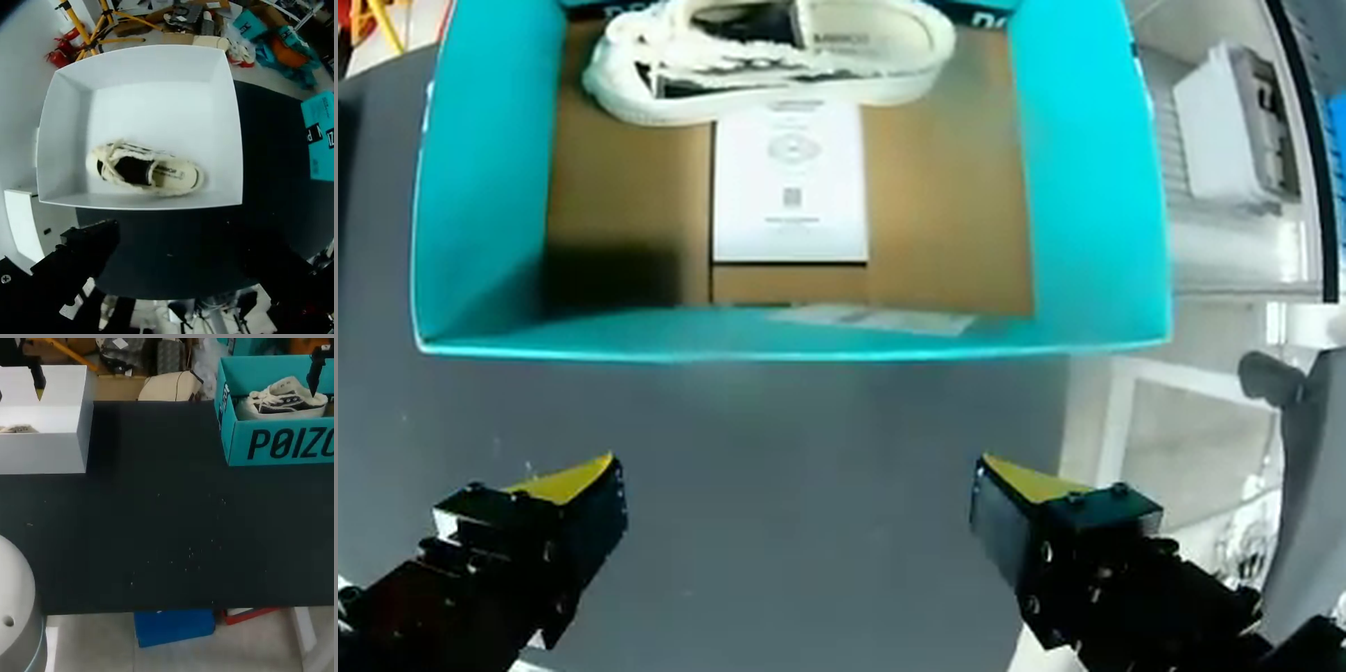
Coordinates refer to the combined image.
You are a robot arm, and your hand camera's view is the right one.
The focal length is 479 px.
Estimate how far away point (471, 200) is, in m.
0.238
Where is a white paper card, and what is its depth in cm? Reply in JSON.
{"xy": [789, 181], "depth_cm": 34.6}
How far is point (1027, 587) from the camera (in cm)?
7.7
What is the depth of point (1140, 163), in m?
0.207
